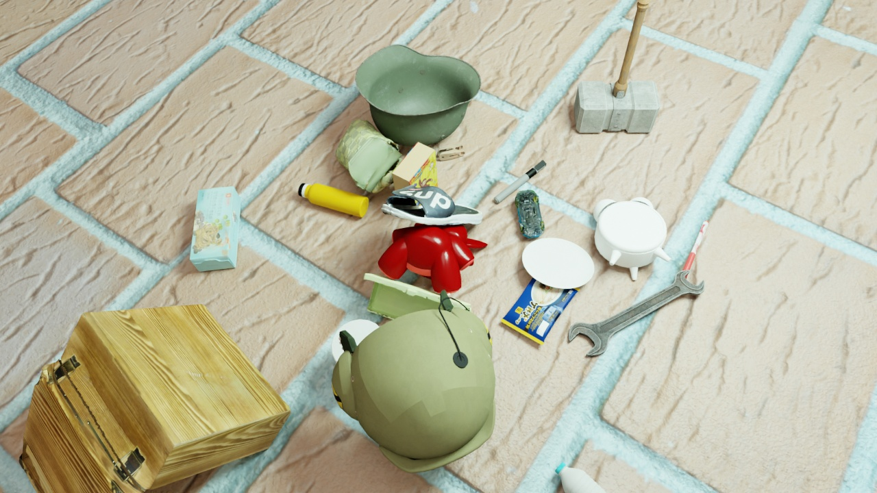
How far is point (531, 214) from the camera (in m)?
1.228
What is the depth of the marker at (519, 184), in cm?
129.7
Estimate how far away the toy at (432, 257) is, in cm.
116.0
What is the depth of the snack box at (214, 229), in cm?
125.5
